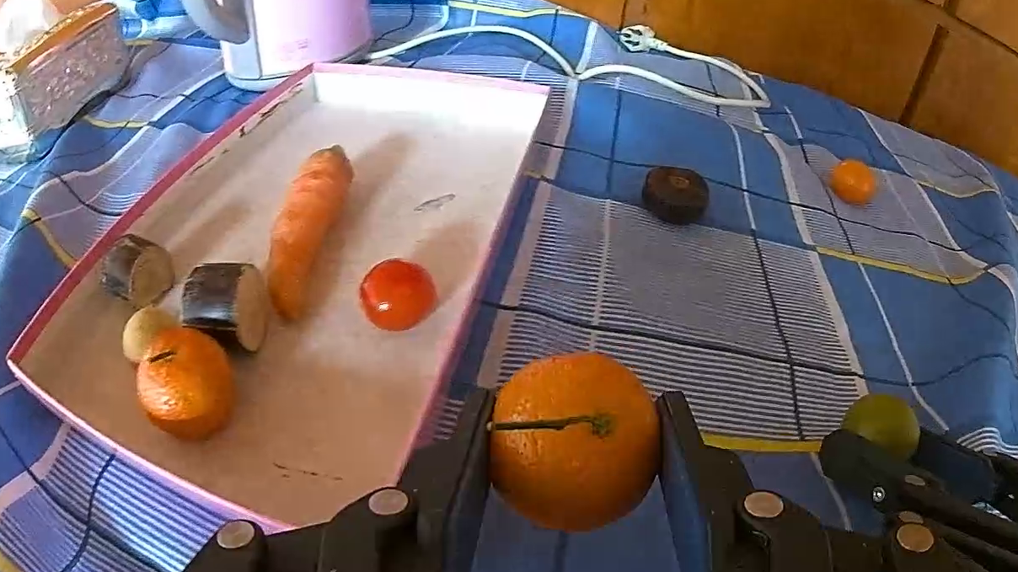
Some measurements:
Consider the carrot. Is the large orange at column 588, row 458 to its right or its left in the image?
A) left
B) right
B) right
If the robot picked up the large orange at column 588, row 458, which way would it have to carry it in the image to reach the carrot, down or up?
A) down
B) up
B) up
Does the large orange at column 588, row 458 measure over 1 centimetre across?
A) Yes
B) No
A) Yes
